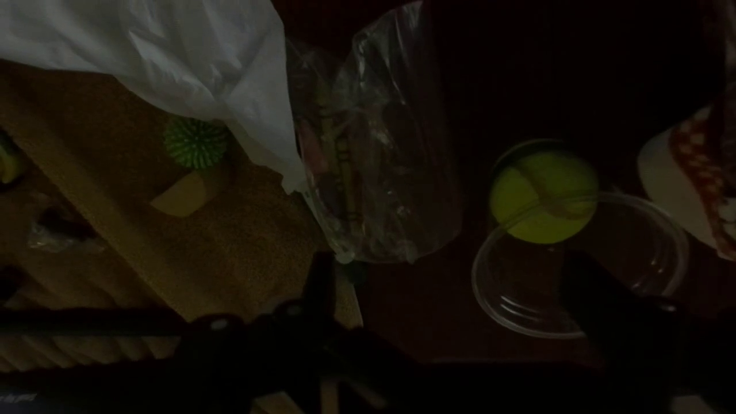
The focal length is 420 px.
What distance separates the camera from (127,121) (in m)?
0.285

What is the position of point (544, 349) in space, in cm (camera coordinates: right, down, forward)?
(16.1, 13.0, 39.2)

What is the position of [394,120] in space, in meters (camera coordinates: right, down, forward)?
(0.013, -0.052, 0.244)

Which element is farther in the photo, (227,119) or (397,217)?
(397,217)

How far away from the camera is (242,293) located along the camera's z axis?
1.261 feet

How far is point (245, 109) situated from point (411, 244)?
142mm

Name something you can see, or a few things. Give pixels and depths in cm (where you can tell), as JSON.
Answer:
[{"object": "spiky green ball", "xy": [196, 142], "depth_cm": 26.3}, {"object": "white plastic bag", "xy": [219, 63], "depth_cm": 22.0}, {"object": "yellow-green ball", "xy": [540, 201], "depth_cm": 22.6}, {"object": "clear bag", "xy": [380, 172]}]

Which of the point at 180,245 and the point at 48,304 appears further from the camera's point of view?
the point at 48,304

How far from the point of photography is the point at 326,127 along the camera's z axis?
244 millimetres

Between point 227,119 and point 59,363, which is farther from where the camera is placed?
point 59,363

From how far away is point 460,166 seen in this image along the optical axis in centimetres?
28.6

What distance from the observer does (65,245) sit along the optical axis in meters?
0.348

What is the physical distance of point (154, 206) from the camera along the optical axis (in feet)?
1.006

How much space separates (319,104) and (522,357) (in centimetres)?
31.2

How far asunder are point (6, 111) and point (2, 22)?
9.7cm

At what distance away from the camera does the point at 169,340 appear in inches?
17.32

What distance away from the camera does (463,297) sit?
36.3 centimetres

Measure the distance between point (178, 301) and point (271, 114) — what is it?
0.226 metres
